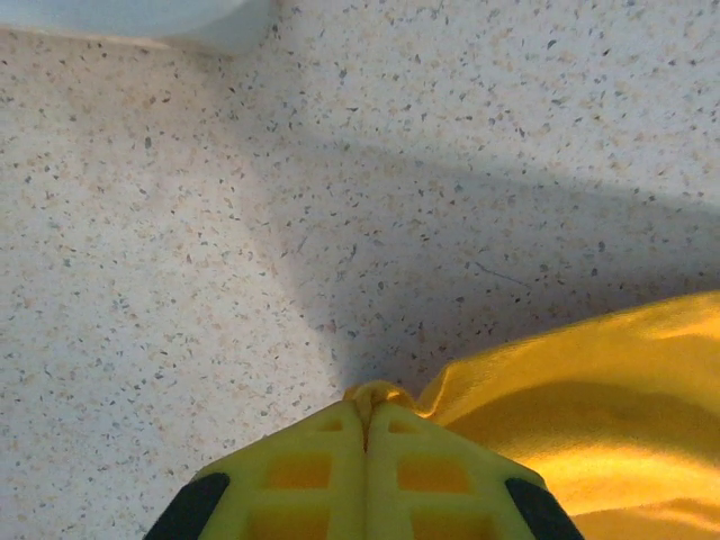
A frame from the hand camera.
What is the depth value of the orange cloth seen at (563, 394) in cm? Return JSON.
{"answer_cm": 18.4}
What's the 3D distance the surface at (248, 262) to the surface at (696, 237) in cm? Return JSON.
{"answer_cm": 19.9}
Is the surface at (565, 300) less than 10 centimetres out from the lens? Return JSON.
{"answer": false}
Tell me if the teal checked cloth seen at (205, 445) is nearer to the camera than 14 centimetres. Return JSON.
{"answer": null}
